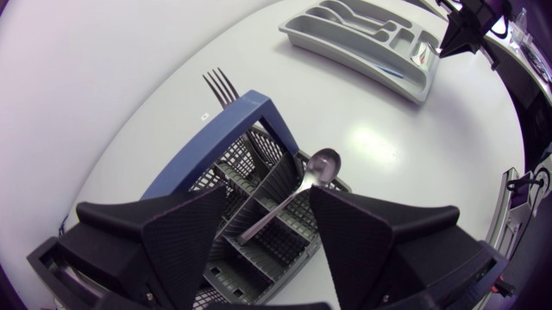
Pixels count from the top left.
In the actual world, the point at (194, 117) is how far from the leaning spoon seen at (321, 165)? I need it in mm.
341 millimeters

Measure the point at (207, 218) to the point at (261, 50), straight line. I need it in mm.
474 millimeters

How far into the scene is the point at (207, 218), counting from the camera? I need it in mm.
86 millimeters

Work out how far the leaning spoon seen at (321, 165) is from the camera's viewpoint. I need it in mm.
161 millimeters

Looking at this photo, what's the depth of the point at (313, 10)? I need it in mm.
436 millimeters

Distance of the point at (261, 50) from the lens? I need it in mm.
473 millimeters

